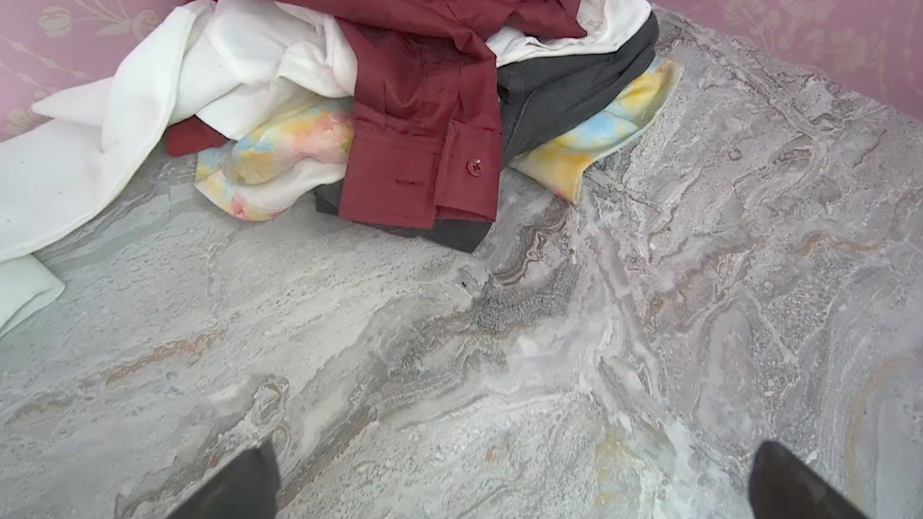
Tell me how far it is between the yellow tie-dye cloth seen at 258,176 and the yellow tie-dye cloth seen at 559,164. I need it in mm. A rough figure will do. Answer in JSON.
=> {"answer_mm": 217}
